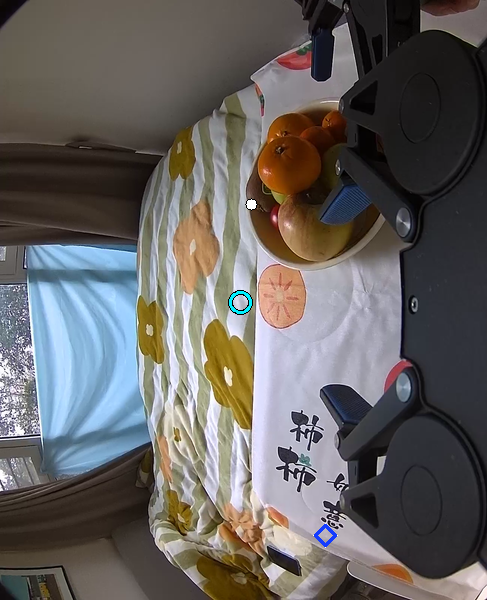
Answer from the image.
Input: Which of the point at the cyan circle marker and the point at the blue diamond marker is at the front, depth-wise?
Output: The point at the blue diamond marker.
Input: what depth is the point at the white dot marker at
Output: 32.7 cm.
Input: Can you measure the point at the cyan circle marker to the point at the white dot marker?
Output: 37.5 cm.
